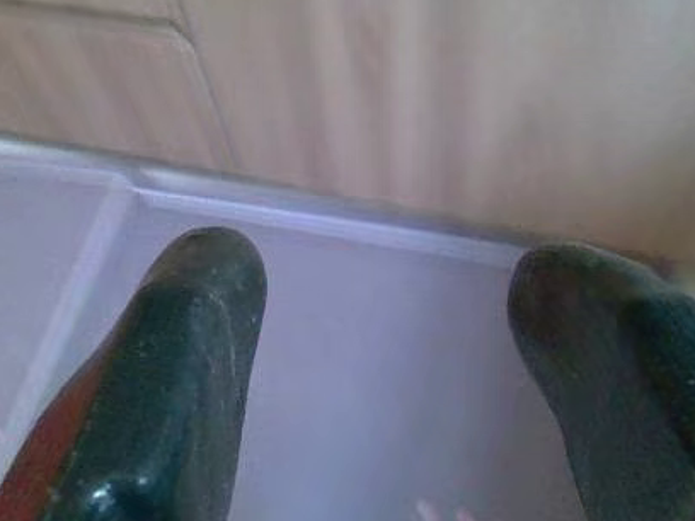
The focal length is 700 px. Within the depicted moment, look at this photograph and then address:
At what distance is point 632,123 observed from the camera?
587mm

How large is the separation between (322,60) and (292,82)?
55 mm

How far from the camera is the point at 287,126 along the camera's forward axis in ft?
2.49

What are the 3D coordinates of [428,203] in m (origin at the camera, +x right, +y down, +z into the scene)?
(0.093, -0.067, 0.801)

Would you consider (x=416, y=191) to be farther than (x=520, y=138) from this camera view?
Yes

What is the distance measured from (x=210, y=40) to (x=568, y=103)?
34.3 centimetres

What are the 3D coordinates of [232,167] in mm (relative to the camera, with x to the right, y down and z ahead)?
(-145, -117, 870)

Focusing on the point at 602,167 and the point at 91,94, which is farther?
the point at 91,94

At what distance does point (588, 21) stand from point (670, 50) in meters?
0.07

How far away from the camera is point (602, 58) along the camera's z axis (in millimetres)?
538

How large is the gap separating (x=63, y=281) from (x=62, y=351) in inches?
3.51

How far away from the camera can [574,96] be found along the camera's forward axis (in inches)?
22.90

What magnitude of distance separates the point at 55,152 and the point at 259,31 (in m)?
0.43

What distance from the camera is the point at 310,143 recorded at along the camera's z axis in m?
0.77

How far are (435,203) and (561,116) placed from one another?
8.59 inches

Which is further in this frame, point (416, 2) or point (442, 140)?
point (442, 140)

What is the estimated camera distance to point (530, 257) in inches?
3.93

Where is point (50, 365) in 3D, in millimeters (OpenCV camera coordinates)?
(-332, 116, 782)

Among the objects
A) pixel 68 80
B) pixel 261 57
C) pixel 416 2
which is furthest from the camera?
pixel 68 80

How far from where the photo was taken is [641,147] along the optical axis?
1.996 ft

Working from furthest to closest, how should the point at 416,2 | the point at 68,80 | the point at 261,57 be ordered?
the point at 68,80 → the point at 261,57 → the point at 416,2

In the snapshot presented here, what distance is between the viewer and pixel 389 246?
83.0cm

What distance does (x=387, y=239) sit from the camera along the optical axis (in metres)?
0.84
